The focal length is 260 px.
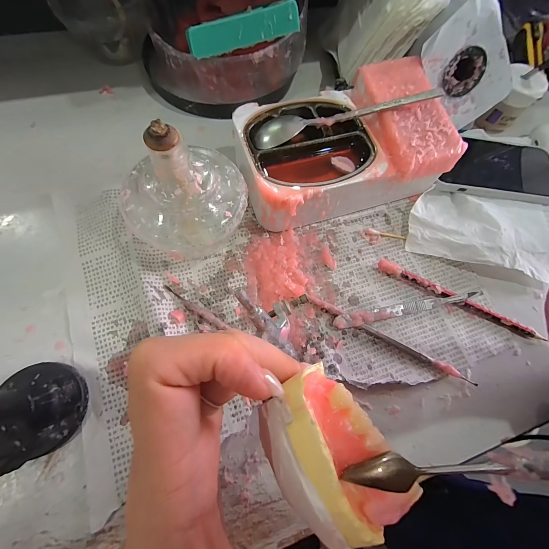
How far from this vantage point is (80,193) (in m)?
0.25

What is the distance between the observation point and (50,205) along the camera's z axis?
243 millimetres

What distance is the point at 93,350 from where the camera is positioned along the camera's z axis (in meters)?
0.20

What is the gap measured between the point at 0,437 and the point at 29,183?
237mm

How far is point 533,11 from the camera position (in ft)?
1.37

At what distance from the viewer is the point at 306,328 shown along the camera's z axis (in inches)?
8.61

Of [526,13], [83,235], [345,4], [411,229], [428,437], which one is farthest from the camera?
[526,13]

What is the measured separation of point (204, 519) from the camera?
0.247 feet

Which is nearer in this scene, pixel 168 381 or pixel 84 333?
pixel 168 381

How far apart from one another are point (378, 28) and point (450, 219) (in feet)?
0.72

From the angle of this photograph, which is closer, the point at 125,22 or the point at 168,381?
the point at 168,381

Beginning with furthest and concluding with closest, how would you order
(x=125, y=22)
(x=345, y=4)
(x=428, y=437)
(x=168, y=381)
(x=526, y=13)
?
1. (x=526, y=13)
2. (x=345, y=4)
3. (x=125, y=22)
4. (x=428, y=437)
5. (x=168, y=381)

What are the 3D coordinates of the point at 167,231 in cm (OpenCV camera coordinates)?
(-7.6, -3.0, 18.2)

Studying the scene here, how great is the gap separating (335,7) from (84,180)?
0.40 meters

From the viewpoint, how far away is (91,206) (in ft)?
0.80

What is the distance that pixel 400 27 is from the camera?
0.27m

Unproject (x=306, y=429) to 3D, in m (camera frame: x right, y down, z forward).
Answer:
(0.012, 0.057, 0.094)

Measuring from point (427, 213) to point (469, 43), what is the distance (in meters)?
0.16

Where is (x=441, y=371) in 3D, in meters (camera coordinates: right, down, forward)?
(0.140, 0.082, 0.216)

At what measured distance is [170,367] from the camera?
0.247ft

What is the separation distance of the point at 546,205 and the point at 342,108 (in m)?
0.25

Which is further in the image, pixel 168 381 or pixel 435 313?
pixel 435 313

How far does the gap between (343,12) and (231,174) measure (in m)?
0.31
